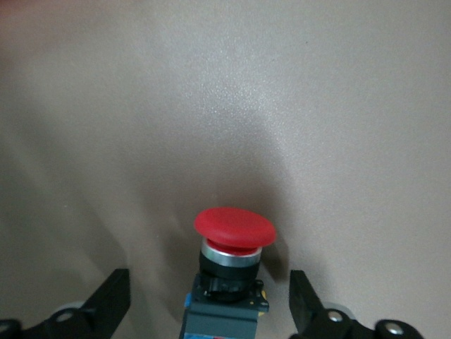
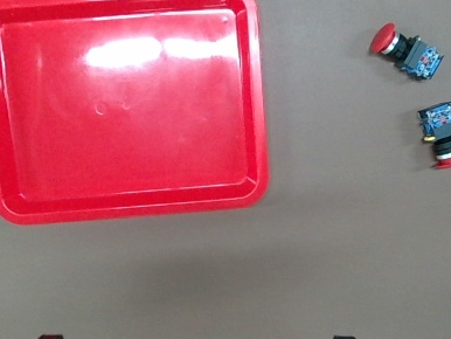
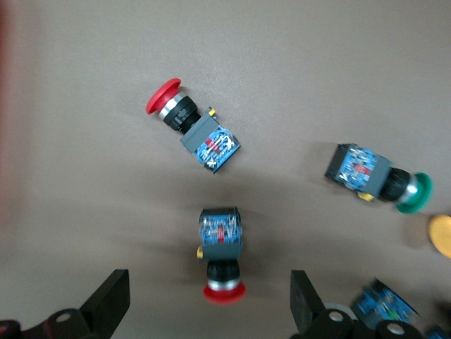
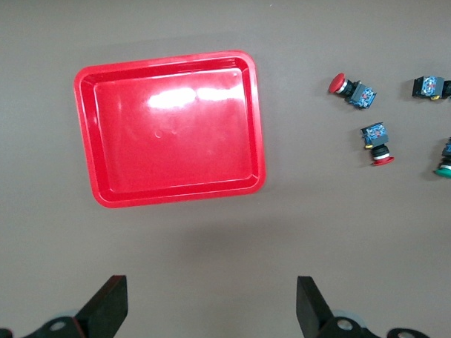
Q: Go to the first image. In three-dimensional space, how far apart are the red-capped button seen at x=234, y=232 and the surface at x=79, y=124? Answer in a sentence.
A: The distance separating the red-capped button seen at x=234, y=232 and the surface at x=79, y=124 is roughly 0.097 m.
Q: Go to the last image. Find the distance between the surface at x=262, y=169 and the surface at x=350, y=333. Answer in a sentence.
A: The Euclidean distance from the surface at x=262, y=169 to the surface at x=350, y=333 measures 0.446 m.
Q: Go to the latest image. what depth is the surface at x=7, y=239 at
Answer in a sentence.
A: The distance between the camera and the surface at x=7, y=239 comes out to 0.591 m.
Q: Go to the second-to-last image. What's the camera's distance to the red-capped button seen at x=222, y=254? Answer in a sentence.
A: The z-distance from the camera to the red-capped button seen at x=222, y=254 is 0.231 m.
